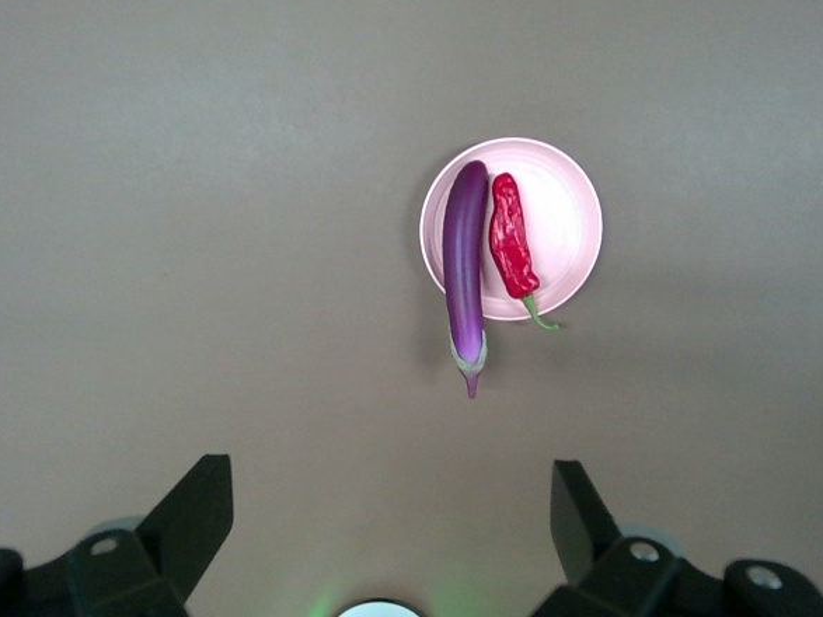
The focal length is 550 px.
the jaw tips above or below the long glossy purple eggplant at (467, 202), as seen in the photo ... below
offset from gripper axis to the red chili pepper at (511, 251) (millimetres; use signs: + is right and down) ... (99, -63)
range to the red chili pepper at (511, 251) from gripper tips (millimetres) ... 434
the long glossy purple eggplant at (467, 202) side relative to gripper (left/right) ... right
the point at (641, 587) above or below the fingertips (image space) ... below
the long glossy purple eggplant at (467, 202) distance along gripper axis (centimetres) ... 40
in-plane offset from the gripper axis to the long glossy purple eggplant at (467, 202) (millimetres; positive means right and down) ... (52, -113)
